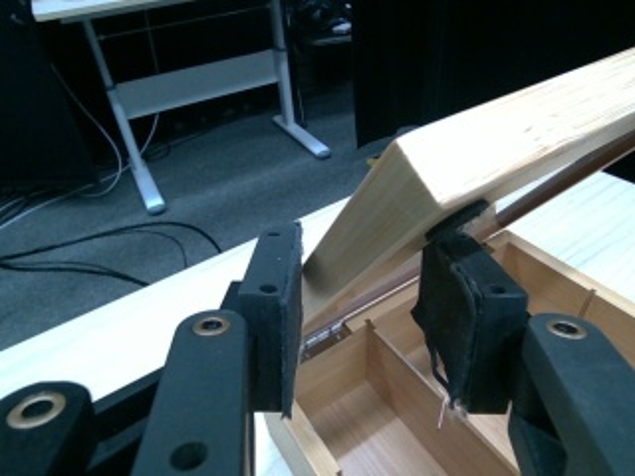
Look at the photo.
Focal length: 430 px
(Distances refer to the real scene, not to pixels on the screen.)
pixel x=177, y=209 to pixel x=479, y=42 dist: 125 cm
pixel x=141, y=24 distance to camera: 169 cm
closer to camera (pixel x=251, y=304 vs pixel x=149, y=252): Pixel x=251, y=304
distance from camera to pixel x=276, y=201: 173 cm
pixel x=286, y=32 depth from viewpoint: 194 cm
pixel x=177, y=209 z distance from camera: 173 cm
